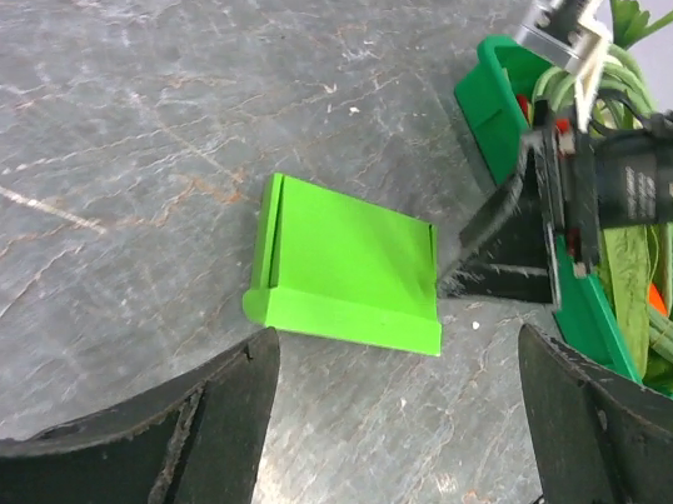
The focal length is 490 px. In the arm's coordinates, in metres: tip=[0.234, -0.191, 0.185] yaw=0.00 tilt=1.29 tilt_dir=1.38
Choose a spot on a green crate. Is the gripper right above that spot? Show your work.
Green crate: at (487, 93)
Going straight down, the gripper lands at: (235, 399)
Error right in the image ~ 0.179 m
Error up in the image ~ 0.275 m
Image right, in the arm's axes = (cos(yaw), sin(yaw)) = (cos(0.00), sin(0.00)) = (1.000, 0.000)
Image up, in the arm's axes = (-sin(yaw), cos(yaw)) = (0.000, 1.000)
Move = error right * image right + error up * image up = 0.179 * (1.000, 0.000) + 0.275 * (0.000, 1.000) = (0.179, 0.275) m
Target = tip + move = (0.234, -0.191) + (0.179, 0.275) = (0.413, 0.084) m
Length of the move = sqrt(0.179**2 + 0.275**2) = 0.328 m
Lined up (within 0.02 m)? 0.328 >= 0.02, so no
